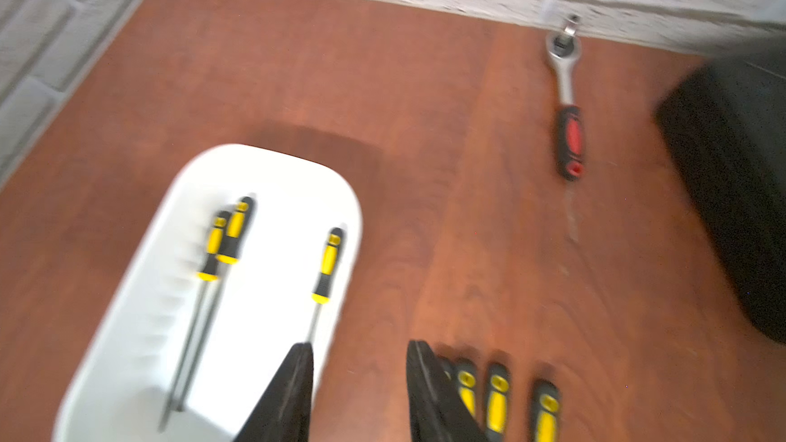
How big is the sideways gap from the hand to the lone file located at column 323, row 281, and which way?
Left by 0.038 m.
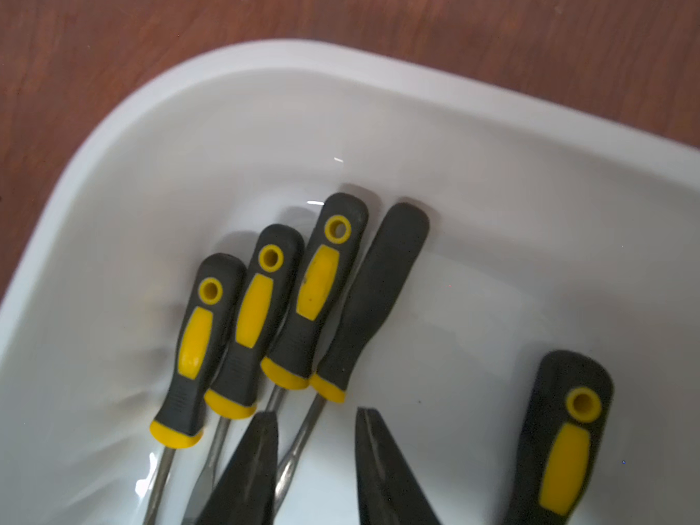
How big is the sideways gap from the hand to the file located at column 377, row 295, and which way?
Right by 0.015 m.
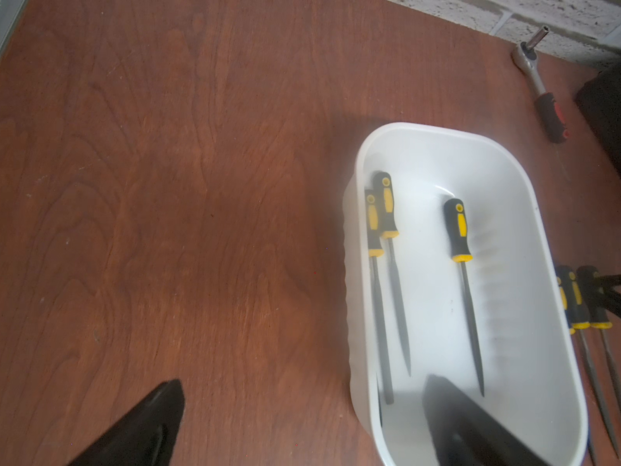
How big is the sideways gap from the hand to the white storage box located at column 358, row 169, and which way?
Right by 0.040 m.
